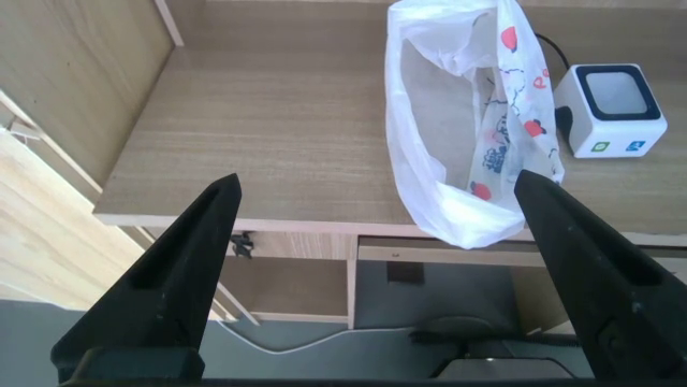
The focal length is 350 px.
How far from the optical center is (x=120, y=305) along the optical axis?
0.076 m

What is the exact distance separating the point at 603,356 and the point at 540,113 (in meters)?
0.425

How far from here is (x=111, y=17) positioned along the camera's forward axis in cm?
46.2

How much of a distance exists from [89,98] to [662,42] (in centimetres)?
88.9

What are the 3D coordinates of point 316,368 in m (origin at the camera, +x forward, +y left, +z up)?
(0.991, 0.068, -0.459)

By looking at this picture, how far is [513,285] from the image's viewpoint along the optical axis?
3.578 ft

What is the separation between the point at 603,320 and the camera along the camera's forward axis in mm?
84

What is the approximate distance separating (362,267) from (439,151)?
725 mm

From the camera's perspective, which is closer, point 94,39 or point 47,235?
point 94,39

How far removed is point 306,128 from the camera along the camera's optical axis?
19.49 inches

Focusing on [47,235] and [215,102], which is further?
[47,235]

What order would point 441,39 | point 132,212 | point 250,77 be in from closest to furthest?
point 132,212 → point 441,39 → point 250,77

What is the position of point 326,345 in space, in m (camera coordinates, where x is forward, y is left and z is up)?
(1.020, 0.040, -0.409)

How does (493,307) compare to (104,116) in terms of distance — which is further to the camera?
(493,307)

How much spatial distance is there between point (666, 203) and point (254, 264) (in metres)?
0.871

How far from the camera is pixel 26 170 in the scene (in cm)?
41.1

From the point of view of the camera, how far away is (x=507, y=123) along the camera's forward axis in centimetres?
46.3

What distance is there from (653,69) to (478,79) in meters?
0.301

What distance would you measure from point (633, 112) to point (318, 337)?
887mm

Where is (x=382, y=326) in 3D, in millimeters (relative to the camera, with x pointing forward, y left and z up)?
(1047, -122, -363)

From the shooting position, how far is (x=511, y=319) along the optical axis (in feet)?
3.459

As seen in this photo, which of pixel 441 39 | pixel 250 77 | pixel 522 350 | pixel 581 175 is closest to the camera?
pixel 581 175

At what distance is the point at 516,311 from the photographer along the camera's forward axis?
106.7 cm
